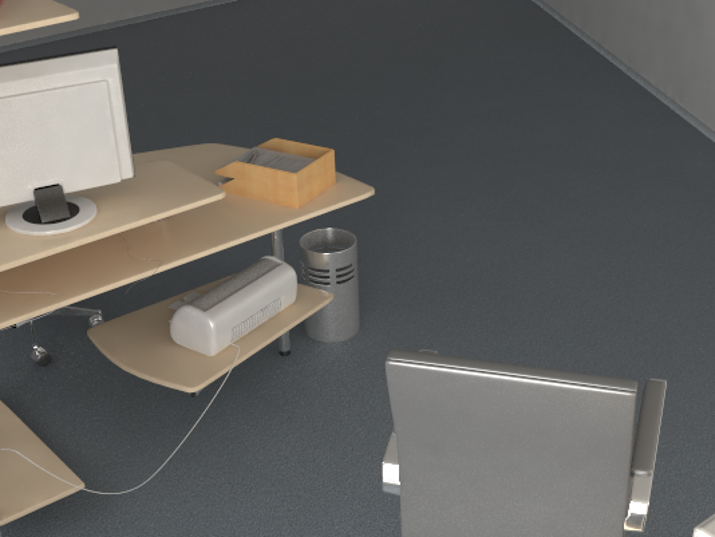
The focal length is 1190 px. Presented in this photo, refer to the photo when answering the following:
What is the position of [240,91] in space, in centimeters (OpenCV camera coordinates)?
(-67, -101, 691)

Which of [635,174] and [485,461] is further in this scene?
[635,174]

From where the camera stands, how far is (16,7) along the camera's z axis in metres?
3.02

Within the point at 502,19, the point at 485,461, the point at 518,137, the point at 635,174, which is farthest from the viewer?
the point at 502,19

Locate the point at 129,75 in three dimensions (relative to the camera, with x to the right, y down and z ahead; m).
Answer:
(-1.36, -1.15, 7.22)

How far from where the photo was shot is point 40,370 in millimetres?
4290

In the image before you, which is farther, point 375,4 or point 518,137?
point 375,4

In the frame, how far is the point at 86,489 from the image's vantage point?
3.42m

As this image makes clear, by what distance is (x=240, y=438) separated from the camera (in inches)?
153

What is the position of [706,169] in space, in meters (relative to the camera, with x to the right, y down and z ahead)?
(1.69, -0.48, 5.73)

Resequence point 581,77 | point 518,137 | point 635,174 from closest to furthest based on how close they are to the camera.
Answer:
point 635,174
point 518,137
point 581,77

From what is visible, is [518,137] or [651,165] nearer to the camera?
[651,165]

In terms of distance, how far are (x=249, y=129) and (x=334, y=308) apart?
89.6 inches

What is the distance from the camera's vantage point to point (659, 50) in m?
6.61

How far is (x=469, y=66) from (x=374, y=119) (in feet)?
3.44

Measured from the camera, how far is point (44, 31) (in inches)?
309

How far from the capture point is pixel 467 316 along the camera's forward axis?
4.54 metres

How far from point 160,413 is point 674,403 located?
5.71 feet

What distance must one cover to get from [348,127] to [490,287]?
1.90 m

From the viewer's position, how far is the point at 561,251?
500 centimetres

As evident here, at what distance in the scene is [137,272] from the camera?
3.35 metres

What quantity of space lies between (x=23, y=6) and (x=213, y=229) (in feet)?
2.85

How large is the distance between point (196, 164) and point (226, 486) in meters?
1.10
